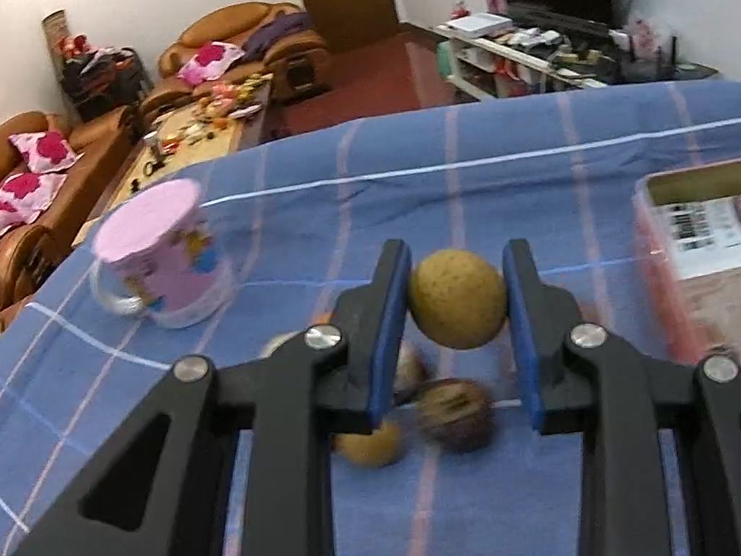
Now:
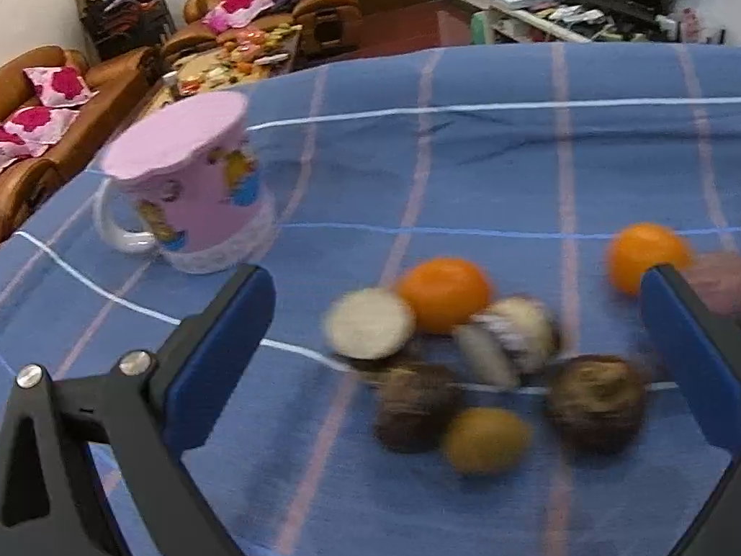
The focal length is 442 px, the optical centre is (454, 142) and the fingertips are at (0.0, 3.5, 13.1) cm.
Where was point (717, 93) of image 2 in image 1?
[595, 137]
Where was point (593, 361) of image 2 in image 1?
[443, 384]
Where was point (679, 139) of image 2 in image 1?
[560, 185]
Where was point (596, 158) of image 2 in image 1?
[485, 209]
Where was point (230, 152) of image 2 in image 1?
[189, 232]
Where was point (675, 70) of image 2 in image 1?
[555, 121]
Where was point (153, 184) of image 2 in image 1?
[133, 264]
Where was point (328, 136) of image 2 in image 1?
[271, 207]
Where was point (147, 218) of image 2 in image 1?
[133, 288]
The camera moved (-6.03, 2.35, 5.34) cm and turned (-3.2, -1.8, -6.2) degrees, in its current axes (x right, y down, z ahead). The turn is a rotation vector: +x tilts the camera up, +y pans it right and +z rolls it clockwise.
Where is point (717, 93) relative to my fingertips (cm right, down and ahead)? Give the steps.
In image 1: (595, 137)
Lens distortion: too large to triangulate
Estimated depth ≈ 25.3 cm
Right of the camera ≈ 17.4 cm
Down from the camera ≈ -3.3 cm
From the fingertips = (right, down, depth) − fingertips = (17.4, -3.3, 25.3) − (0.0, 3.5, 13.1) = (17.4, -6.8, 12.2) cm
Between the fingers? no
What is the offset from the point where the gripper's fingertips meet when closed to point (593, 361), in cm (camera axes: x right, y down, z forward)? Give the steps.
In image 1: (443, 384)
Lens distortion: too large to triangulate
Estimated depth ≈ 14.1 cm
Right of the camera ≈ 5.1 cm
Down from the camera ≈ 7.9 cm
From the fingertips = (right, down, depth) − fingertips = (5.1, 7.9, 14.1) − (0.0, 3.5, 13.1) = (5.1, 4.4, 1.0) cm
Between the fingers? no
